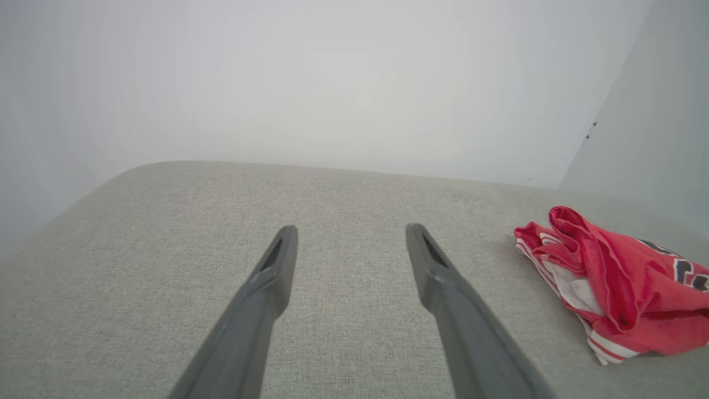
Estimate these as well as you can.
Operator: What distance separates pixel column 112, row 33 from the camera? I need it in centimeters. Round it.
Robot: 50 cm
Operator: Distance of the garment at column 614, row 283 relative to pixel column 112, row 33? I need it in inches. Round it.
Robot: 32 in
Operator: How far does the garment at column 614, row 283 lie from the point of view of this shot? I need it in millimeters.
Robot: 223 mm
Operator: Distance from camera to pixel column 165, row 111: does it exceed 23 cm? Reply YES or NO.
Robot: YES
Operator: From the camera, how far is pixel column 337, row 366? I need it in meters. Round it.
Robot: 0.20 m
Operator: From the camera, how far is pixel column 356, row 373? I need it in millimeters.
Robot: 199 mm
